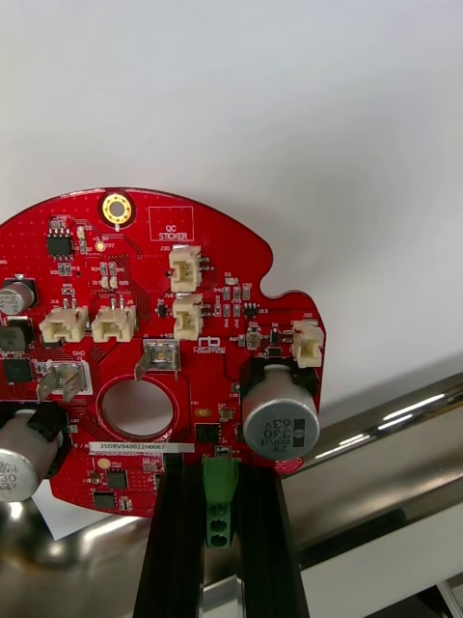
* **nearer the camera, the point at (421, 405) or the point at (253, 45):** the point at (253, 45)
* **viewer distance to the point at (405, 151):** 4.5 inches
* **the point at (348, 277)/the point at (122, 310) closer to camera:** the point at (122, 310)
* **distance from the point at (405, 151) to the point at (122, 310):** 3.8 inches
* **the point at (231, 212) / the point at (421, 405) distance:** 4.1 inches
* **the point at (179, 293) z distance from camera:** 3.6 inches
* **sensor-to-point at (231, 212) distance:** 4.3 inches
